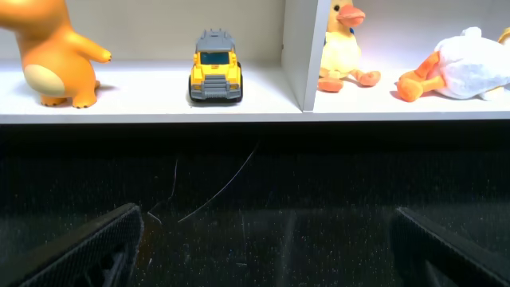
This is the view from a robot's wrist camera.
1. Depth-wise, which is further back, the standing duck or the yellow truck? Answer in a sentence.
The standing duck, it's more distant.
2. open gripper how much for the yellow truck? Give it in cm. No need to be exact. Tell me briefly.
5 cm or so.
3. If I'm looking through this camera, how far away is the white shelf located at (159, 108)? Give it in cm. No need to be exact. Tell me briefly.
30 cm from the camera.
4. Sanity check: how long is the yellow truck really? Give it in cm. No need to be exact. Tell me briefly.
Around 9 cm, longest side.
